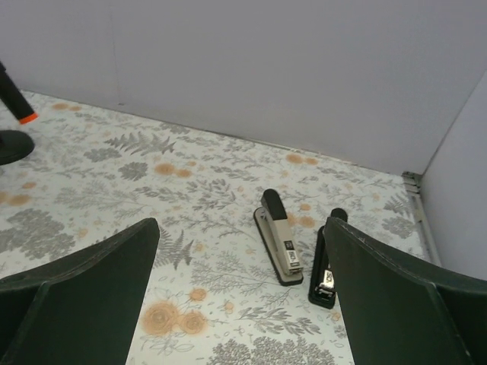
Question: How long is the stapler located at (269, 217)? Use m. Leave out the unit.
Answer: 0.147

